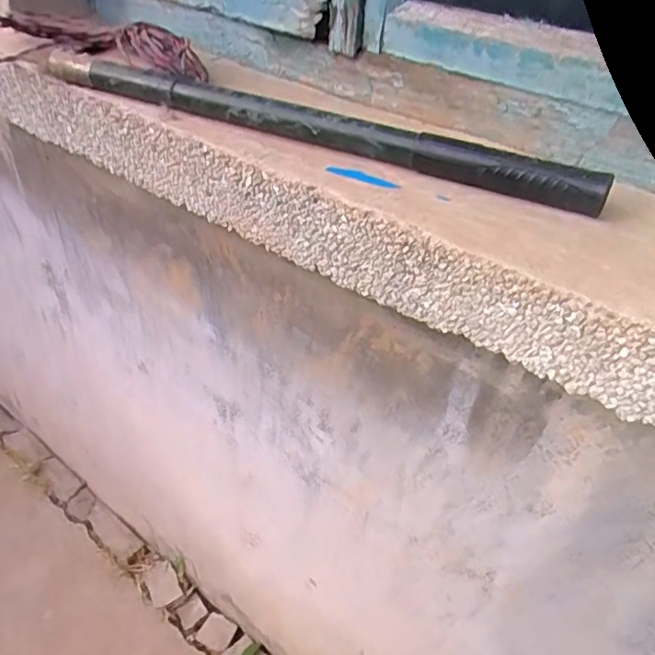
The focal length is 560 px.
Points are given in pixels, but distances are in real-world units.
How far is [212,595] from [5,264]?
0.788 metres

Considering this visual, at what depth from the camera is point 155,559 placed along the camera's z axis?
1248 millimetres

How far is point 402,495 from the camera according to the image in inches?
23.55

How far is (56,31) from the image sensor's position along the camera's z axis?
58.6 centimetres

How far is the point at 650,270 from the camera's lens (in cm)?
35.1

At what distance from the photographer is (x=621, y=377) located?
0.334m

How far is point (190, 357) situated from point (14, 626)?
812 mm

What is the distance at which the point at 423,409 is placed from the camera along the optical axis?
0.521 meters

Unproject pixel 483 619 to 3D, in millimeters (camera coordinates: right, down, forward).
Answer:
(170, 318, 613)

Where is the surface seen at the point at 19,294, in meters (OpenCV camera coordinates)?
(-0.623, -0.066, 1.139)

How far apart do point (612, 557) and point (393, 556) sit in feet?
0.865

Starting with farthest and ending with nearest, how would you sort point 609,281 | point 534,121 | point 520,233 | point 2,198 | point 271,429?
1. point 2,198
2. point 271,429
3. point 534,121
4. point 520,233
5. point 609,281

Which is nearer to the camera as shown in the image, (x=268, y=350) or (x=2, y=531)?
(x=268, y=350)

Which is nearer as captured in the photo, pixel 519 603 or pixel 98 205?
pixel 519 603

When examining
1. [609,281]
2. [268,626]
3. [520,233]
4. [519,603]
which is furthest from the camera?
[268,626]

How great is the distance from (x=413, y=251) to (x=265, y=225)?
143 millimetres

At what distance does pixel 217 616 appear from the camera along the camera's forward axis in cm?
115.5

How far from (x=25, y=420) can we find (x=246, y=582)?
0.828 metres

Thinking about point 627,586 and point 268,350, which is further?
point 268,350

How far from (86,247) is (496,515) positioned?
0.668 m

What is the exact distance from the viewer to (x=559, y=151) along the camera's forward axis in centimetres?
45.4

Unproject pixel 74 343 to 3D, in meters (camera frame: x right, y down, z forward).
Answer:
(-0.461, 0.029, 1.027)

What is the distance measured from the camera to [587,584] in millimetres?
496
